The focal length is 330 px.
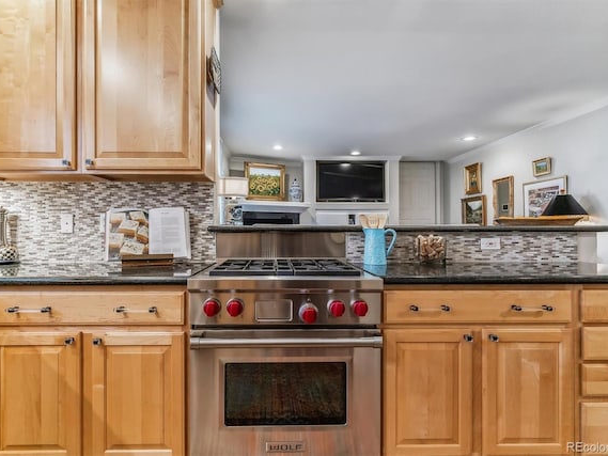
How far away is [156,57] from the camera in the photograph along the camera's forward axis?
152 centimetres

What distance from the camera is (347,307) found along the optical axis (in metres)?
1.33

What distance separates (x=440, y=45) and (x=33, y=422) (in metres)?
3.11

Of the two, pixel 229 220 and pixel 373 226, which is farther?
pixel 229 220

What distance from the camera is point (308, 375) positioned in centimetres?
133

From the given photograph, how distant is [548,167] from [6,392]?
5.31 metres

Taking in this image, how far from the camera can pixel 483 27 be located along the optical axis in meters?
2.18

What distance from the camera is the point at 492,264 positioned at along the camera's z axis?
188 cm

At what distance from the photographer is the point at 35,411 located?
4.16ft

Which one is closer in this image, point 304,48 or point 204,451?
point 204,451

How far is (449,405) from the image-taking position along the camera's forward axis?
1362 millimetres

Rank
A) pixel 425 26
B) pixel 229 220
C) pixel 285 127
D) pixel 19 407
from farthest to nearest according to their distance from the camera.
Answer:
1. pixel 285 127
2. pixel 229 220
3. pixel 425 26
4. pixel 19 407

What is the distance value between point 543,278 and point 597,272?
1.09ft

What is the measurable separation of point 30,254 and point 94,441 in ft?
3.62

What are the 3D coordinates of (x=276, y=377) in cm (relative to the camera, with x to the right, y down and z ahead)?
(-11, 60, 133)

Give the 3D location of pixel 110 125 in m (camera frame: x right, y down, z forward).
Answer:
(-0.90, -0.48, 1.51)

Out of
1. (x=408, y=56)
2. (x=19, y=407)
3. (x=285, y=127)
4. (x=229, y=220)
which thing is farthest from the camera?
(x=285, y=127)

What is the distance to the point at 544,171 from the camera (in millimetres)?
4269

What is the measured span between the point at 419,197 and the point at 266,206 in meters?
3.09

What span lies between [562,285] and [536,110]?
334 centimetres

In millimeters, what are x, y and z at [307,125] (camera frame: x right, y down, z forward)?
(34, -1335, 4312)

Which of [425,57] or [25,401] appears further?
[425,57]

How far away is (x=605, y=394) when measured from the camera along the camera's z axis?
4.54 feet
